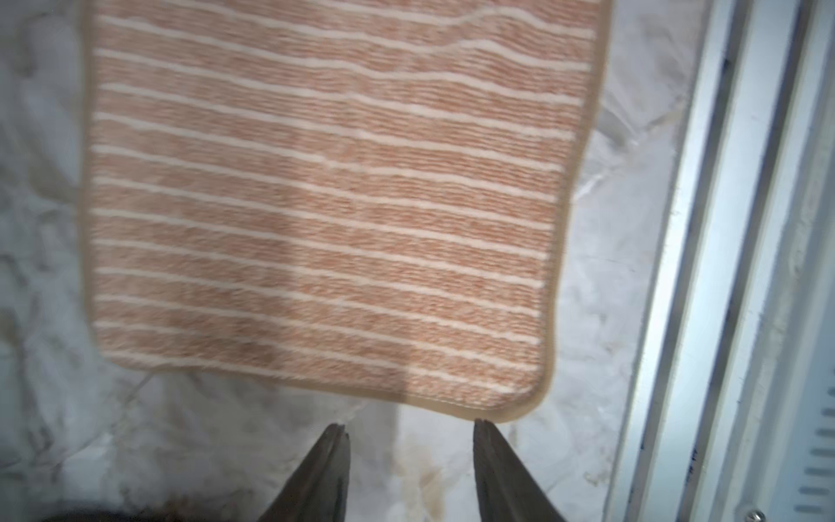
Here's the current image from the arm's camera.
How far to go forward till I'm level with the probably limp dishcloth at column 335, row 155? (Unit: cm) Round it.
9 cm.
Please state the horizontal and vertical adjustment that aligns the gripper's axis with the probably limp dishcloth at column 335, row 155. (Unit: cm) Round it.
4 cm to the left, then 7 cm up.
